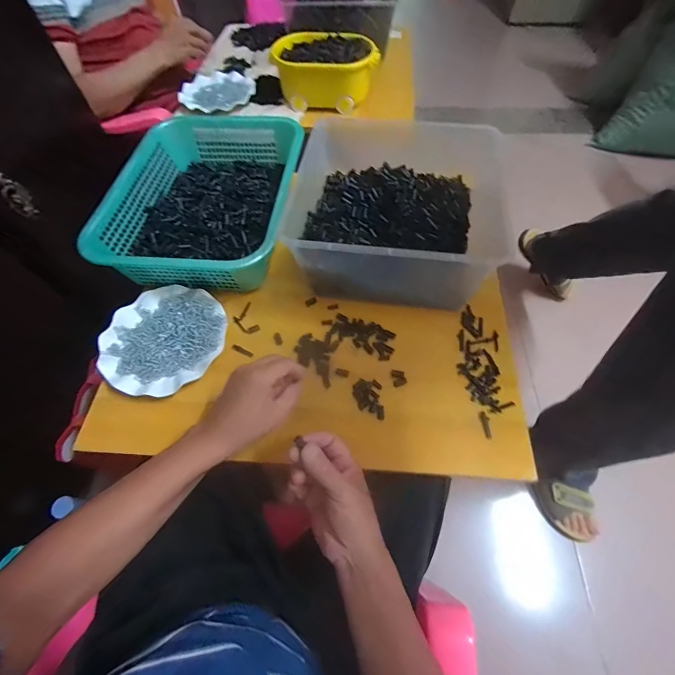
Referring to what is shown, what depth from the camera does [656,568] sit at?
1017mm

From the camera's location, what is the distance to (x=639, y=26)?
4.932ft

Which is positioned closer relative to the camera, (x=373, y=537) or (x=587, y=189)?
(x=373, y=537)

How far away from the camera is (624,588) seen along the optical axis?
3.464 ft

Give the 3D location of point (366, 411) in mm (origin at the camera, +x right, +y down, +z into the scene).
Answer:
(39, 99, 476)

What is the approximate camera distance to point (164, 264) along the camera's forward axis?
0.505 metres

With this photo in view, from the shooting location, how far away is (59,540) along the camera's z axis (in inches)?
12.60

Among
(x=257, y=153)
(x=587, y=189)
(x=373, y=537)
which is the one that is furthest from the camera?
(x=587, y=189)

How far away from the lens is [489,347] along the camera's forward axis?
518mm

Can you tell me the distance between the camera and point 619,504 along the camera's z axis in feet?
3.719

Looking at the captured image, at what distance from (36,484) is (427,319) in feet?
2.788

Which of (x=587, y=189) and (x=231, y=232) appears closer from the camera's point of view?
(x=231, y=232)

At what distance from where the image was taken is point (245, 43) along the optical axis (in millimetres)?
1069

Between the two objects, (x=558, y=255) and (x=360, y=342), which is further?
(x=558, y=255)

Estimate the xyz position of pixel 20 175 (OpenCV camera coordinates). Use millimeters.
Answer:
(-694, -355, 772)

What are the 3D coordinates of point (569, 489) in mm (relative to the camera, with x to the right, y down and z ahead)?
(529, 346, 804)

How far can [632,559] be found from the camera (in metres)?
1.066

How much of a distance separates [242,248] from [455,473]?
0.454 m

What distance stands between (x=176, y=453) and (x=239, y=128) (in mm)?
637

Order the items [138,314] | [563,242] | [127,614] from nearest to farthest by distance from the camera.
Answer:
[127,614] < [138,314] < [563,242]

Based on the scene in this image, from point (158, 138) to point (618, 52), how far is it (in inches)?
81.32

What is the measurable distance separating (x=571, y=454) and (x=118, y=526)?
78.7cm

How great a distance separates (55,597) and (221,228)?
0.491m
